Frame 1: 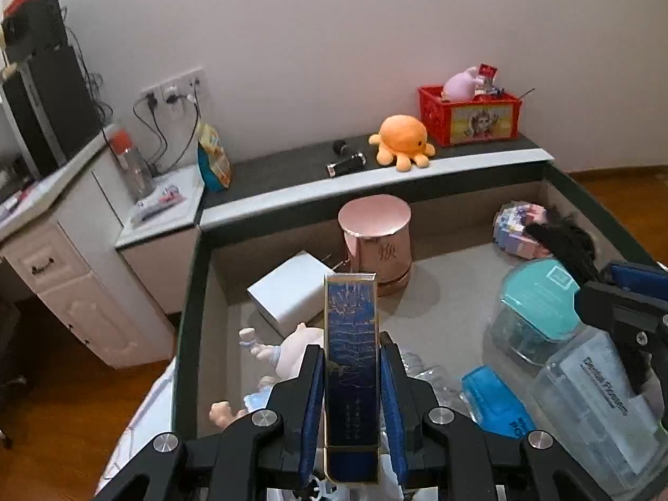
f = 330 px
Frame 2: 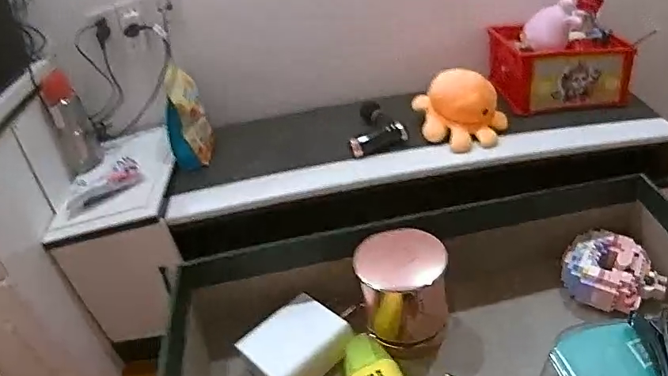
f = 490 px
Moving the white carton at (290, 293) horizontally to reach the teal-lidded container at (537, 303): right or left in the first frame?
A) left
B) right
B
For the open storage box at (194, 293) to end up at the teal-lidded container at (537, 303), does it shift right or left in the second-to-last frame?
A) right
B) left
A
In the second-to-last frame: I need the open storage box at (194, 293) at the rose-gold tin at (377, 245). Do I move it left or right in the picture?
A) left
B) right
B
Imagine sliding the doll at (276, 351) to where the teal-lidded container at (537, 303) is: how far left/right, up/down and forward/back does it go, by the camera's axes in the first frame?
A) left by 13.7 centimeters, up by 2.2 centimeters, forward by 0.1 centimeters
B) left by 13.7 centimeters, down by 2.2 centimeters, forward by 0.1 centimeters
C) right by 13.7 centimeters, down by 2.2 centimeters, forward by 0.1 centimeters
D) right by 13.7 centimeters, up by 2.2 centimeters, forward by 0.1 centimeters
D
